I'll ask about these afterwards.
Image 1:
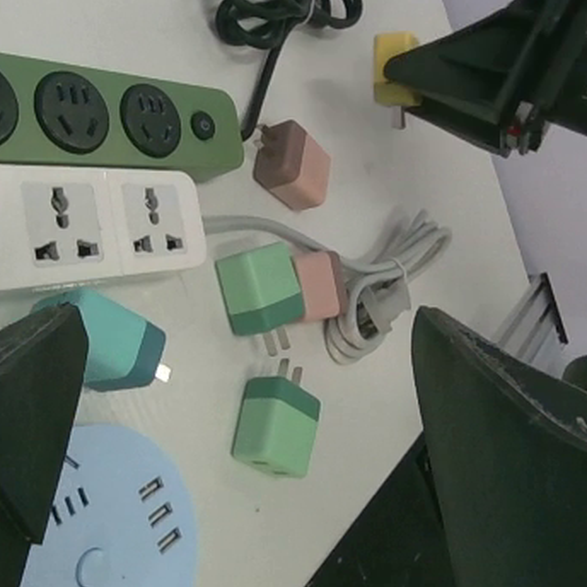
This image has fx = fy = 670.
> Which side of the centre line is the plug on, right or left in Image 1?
left
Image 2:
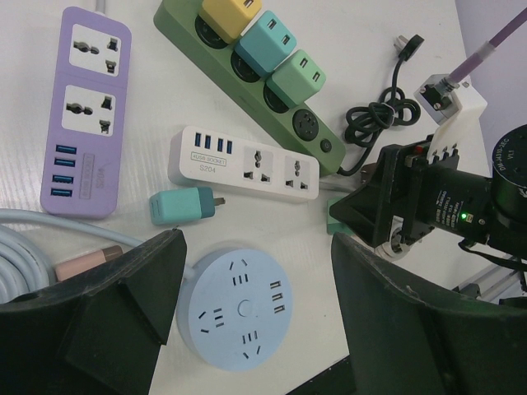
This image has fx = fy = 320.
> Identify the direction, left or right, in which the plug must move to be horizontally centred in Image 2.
right
